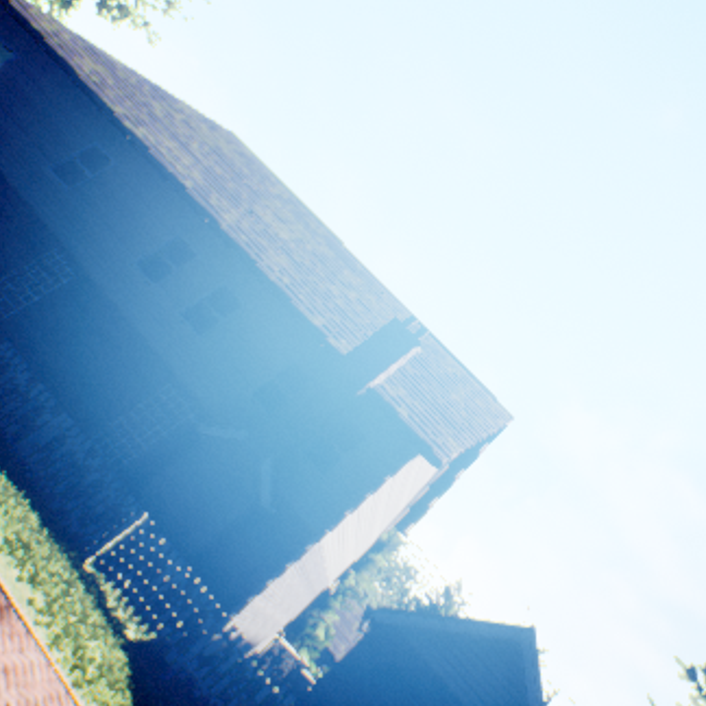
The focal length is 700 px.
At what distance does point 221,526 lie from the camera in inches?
662

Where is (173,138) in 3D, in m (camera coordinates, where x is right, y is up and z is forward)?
(-5.55, 6.90, 23.50)

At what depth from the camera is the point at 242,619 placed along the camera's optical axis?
17849 millimetres

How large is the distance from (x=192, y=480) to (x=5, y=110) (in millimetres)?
12860

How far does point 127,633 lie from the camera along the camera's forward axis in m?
13.5

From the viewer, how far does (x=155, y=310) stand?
19666 mm

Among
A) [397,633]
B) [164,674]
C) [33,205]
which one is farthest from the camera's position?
[33,205]

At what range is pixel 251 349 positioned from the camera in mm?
19226

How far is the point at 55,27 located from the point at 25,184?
676cm

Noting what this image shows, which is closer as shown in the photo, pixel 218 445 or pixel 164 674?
pixel 164 674

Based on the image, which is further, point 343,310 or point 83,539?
point 343,310

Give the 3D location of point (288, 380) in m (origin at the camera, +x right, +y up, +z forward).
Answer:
(-1.59, -0.70, 19.26)

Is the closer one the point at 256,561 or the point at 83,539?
the point at 83,539

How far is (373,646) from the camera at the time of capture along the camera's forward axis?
16287 millimetres

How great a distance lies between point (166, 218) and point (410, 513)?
13970mm

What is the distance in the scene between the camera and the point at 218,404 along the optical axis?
1862cm

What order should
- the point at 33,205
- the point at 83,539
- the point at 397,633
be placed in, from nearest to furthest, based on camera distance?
the point at 83,539 < the point at 397,633 < the point at 33,205

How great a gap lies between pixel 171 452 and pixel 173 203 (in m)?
7.32

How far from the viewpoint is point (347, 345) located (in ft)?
64.2

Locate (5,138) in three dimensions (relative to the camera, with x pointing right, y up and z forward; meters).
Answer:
(-9.67, 6.17, 21.81)

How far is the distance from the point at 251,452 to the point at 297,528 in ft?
7.03

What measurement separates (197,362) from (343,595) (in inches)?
1054

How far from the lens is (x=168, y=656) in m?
13.5
